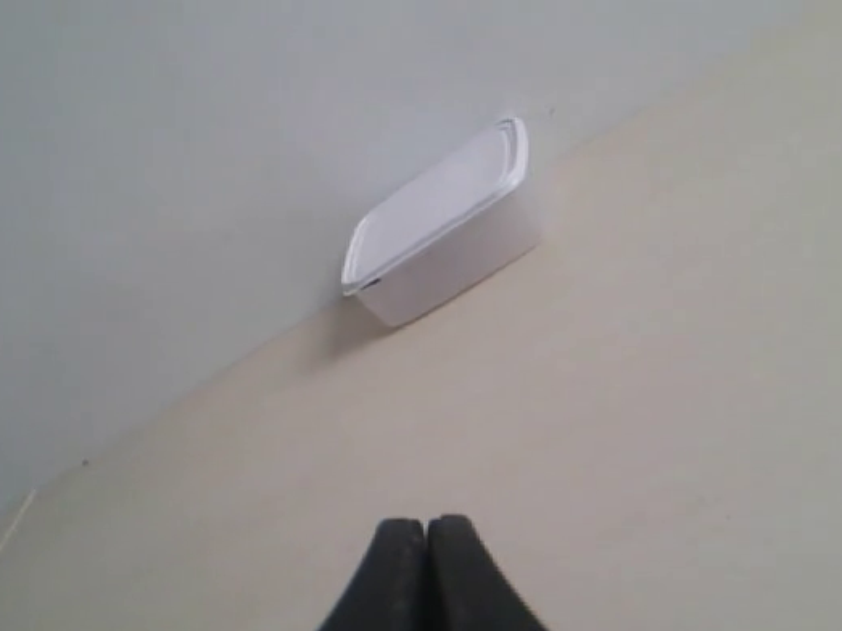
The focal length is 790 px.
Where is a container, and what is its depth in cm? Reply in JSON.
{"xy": [459, 221], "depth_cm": 61.8}
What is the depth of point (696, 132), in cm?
59.1
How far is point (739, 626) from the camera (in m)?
0.311
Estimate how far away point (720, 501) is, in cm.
35.6
